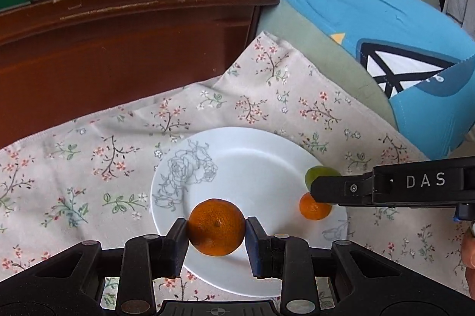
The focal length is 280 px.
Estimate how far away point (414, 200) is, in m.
0.11
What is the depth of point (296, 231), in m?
0.27
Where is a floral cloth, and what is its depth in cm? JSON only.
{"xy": [74, 182], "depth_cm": 26.8}
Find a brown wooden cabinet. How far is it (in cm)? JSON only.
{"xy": [97, 54], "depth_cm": 27.4}
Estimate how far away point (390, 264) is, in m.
0.07
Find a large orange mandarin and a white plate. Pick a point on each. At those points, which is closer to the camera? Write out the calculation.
Large orange mandarin: at (216, 227), depth ≈ 13.8 cm
White plate: at (256, 160), depth ≈ 33.1 cm
Compare the depths: 13.8 < 33.1
Closer to the camera: large orange mandarin
